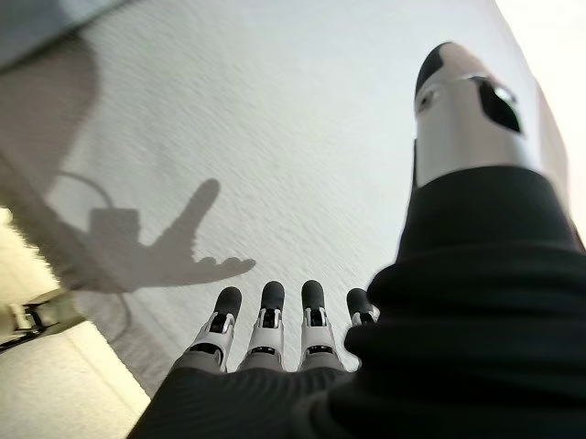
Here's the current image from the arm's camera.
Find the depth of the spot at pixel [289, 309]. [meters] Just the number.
0.282
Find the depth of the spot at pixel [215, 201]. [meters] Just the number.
0.277
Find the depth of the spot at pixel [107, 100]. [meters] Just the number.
0.272
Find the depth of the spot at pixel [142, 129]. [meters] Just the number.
0.274
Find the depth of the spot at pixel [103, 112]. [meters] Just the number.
0.274
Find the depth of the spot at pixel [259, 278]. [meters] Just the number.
0.282
